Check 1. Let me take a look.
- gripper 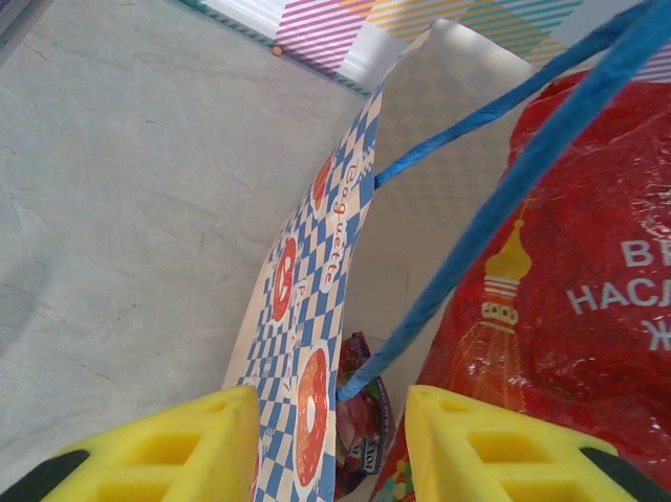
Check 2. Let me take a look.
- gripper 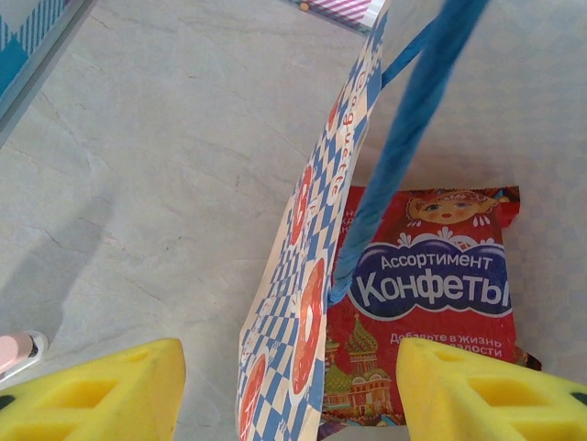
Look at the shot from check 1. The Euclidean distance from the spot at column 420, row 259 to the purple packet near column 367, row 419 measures 19.6cm.
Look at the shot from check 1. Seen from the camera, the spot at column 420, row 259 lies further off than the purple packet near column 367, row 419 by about 12.0cm.
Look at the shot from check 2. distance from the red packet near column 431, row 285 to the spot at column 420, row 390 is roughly 20.2cm
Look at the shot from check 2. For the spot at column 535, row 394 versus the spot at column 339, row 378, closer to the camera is the spot at column 535, row 394.
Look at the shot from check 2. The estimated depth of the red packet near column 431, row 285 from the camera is 26.6cm.
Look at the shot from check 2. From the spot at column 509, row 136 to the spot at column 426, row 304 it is 13.5cm.
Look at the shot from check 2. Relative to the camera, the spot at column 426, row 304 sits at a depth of 26.8cm.
